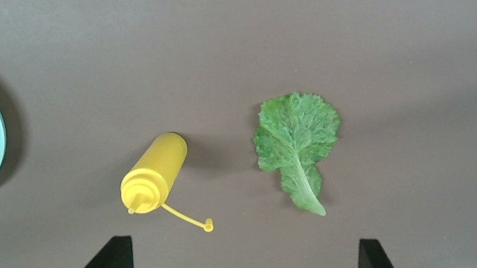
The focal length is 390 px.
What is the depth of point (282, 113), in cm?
51.1
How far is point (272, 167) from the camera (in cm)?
53.3
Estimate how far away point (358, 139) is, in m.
0.54
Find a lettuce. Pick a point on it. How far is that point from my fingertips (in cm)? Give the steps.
Where the fingertips would meet: pixel (249, 247), depth ≈ 16.4 cm
Lettuce: pixel (295, 137), depth ≈ 51.4 cm
Forward = object depth − fingertip depth = 51.4 − 16.4 = 35.0 cm
Right of the fingertips ≈ 3.9 cm
Down from the fingertips ≈ -2.0 cm
Total distance = √(forward² + right² + down²) = √(35.0² + 3.9² + (-2.0)²) = 35.3 cm
